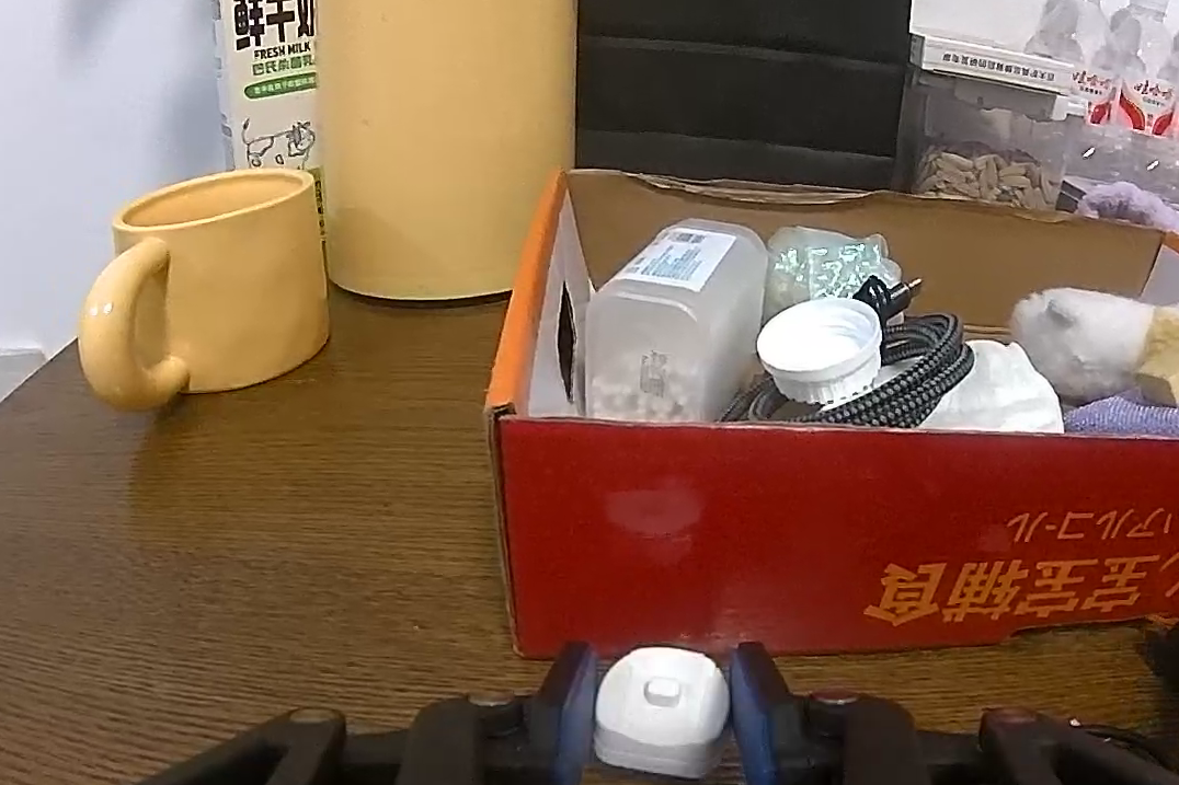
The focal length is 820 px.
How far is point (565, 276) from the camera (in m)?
0.292
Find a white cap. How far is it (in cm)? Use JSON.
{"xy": [820, 350], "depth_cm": 25.7}
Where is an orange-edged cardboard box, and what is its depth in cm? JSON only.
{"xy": [637, 533], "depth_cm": 17.7}
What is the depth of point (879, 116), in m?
0.478
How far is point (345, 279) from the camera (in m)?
0.396
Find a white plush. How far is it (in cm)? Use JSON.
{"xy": [1082, 341], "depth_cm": 31.6}
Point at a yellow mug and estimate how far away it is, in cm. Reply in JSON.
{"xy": [210, 296], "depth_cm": 28.9}
